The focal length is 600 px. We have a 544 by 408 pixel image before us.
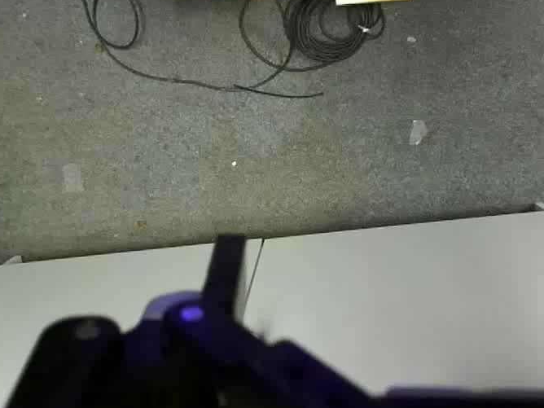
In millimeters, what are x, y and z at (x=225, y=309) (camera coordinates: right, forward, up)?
(-9, 122, -22)

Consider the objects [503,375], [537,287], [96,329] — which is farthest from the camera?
[537,287]

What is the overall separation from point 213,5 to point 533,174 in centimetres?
78.1

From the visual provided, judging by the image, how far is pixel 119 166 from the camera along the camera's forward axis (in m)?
1.341

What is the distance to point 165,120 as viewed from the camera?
1.310 m

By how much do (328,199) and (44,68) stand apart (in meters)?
0.681

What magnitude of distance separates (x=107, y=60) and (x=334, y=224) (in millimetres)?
612

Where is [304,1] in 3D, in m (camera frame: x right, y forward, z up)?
(0.067, 1.236, 0.421)

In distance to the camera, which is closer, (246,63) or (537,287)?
(537,287)

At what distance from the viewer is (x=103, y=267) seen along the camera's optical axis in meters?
1.218

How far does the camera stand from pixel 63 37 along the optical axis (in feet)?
4.210

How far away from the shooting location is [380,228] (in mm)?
1244

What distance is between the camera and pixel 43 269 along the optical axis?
4.104 ft

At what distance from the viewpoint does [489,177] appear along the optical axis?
1311 millimetres

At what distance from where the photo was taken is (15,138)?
1.344 metres

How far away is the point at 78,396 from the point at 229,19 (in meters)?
1.236

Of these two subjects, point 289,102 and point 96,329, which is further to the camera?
point 289,102

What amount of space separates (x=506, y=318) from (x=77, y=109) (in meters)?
0.972

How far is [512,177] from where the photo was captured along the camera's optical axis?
130.9 cm

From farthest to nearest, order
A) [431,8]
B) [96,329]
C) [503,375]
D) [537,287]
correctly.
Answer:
[431,8] → [537,287] → [503,375] → [96,329]

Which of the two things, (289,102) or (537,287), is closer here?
(537,287)

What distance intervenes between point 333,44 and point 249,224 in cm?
43.4

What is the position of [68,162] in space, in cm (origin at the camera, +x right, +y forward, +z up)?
(-45.5, 134.7, 9.3)
